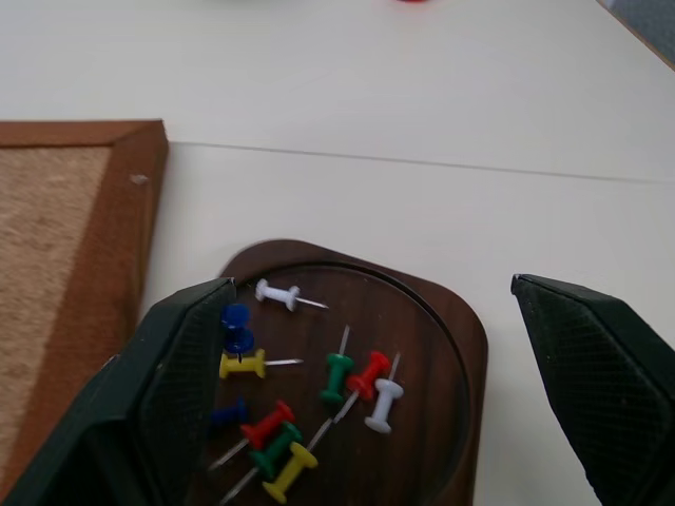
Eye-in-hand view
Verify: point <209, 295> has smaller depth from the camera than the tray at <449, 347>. Yes
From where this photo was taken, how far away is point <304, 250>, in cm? 16.4 cm
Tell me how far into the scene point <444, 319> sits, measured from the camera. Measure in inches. 5.9 in
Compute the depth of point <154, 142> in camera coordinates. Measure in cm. 18.6 cm
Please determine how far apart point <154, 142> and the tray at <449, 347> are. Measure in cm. 15.2 cm
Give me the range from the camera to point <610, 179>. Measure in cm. 22.9 cm
